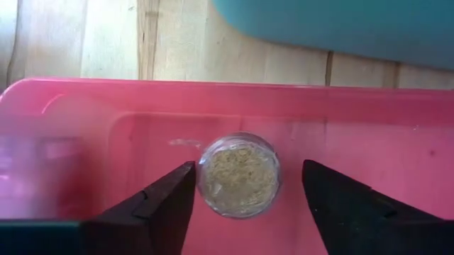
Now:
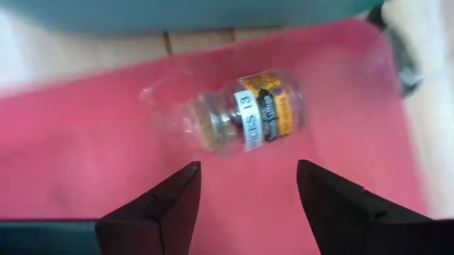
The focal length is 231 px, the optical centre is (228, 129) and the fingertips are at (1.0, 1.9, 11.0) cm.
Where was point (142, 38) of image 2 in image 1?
[306, 52]
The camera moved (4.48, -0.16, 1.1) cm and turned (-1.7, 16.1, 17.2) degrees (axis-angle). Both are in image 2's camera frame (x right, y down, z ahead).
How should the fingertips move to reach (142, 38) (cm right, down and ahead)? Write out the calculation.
Same point in image 1: (306, 52)
Lens distortion: small
With the camera's turn undone = (306, 52) rotated by (1.7, -16.1, -17.2) degrees = (214, 38)
Disparity in x = 214 - 142 = 72 px
Pixels from centre = 214 - 228 = -14 px
Depth = (focal length · move right - pixels from centre · move ahead) / disparity = (231 · 4.48 - (-14) · 1.1) / 72 = (1034.88 - (-15.4)) / 72 = 1050.28 / 72 = 14.6 cm
Right of the camera = (x - centre x) · depth / focal length = (142 - 228) · 14.6 / 231 = -5.4 cm
Down from the camera = (y - centre y) · depth / focal length = (38 - 129) · 14.6 / 231 = -5.8 cm
From the fingertips = (right, down, depth) - fingertips = (-5.4, -5.8, 14.6) - (1.0, 1.9, 11.0) = (-6.4, -7.7, 3.6) cm
Would closing now pinch that exact spot? no
